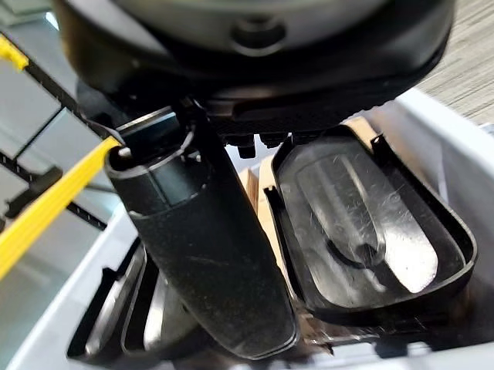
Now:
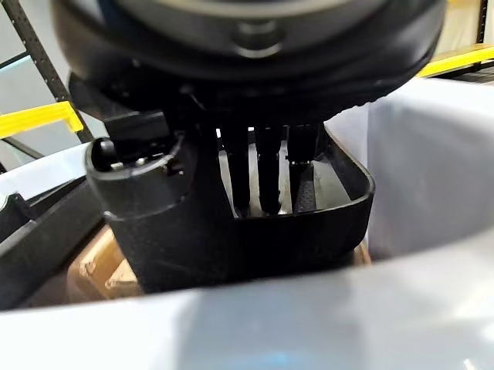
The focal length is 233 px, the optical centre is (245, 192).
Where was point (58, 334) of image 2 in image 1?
out of view
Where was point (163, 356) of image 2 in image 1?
out of view
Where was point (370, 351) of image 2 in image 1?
out of view
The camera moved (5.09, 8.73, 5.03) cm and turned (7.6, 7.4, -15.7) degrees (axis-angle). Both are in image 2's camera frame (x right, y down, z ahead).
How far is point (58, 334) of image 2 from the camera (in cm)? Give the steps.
Same point in image 1: out of view, so can't triangulate
Depth ≈ 6.0 cm
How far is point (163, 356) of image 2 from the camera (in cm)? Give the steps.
Same point in image 1: out of view, so can't triangulate
Depth ≈ 5.5 cm
